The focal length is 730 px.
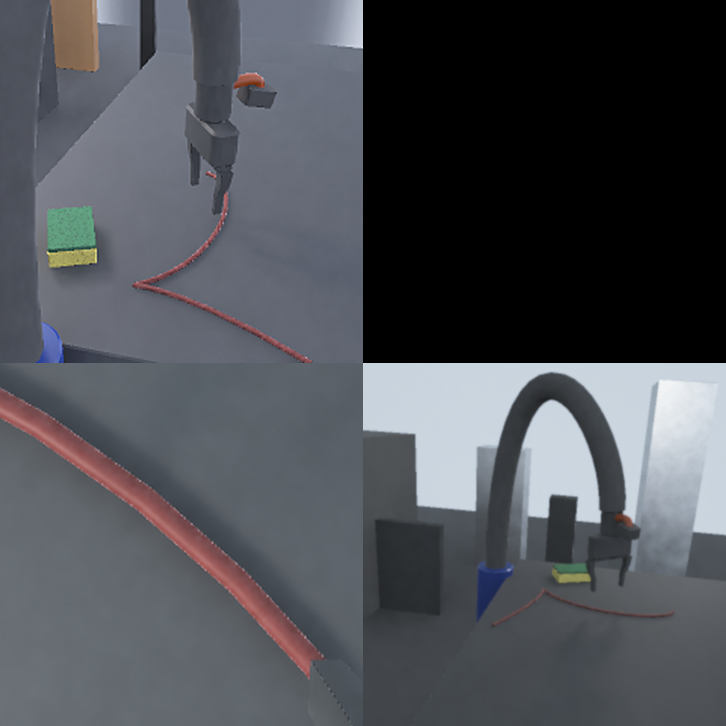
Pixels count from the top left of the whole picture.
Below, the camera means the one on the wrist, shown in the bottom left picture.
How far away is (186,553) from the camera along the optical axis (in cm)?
17.7

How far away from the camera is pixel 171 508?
6.84 inches

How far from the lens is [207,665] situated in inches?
7.34

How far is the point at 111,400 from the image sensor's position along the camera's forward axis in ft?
0.568

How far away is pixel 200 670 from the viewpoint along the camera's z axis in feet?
0.612

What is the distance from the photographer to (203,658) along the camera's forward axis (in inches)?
7.32

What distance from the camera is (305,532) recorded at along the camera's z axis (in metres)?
0.180
